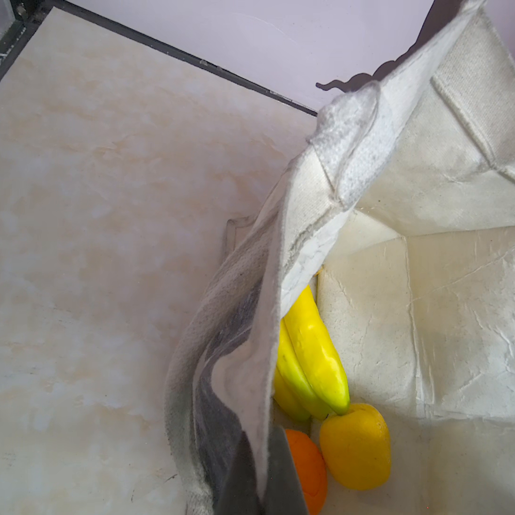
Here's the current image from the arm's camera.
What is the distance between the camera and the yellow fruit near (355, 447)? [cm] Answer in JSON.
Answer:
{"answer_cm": 27.4}
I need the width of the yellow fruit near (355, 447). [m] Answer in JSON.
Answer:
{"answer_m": 0.061}
